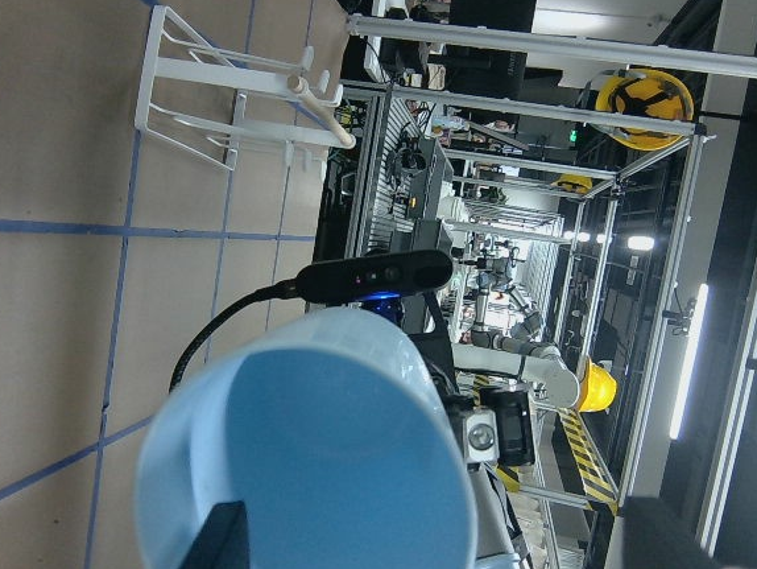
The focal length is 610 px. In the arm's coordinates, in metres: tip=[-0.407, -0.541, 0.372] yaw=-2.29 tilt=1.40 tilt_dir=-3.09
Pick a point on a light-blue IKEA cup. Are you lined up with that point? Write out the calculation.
Light-blue IKEA cup: at (318, 427)
Going straight down, the gripper lands: left of the picture
Offset right in the picture ≈ 0.028 m
Offset up in the picture ≈ -0.026 m
Picture right, in the arm's axes = (cos(yaw), sin(yaw)) = (cos(-2.29), sin(-2.29)) = (-0.659, -0.752)
Picture up, in the arm's axes = (-sin(yaw), cos(yaw)) = (0.752, -0.659)
Move = offset right × picture right + offset up × picture up = 0.028 × (-0.659, -0.752) + (-0.026) × (0.752, -0.659) = (-0.038, -0.004) m
New position = tip + move = (-0.407, -0.541) + (-0.038, -0.004) = (-0.445, -0.545) m
Length of the move = √((-0.038)² + (-0.004)²) = 0.038 m
Lined up (within 0.02 m)? 0.038 ≥ 0.02, so no
